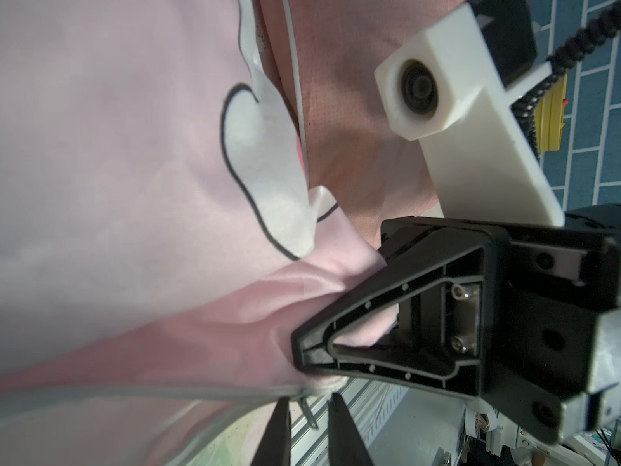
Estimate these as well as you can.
the point at <535, 352> depth estimate	91 millimeters
depth to the point at <602, 191>	490 millimeters
the point at <108, 213> camera depth	51 millimeters
depth to the point at <340, 399>	85 millimeters
dist the point at <305, 16> to the point at <408, 84>	77 millimeters
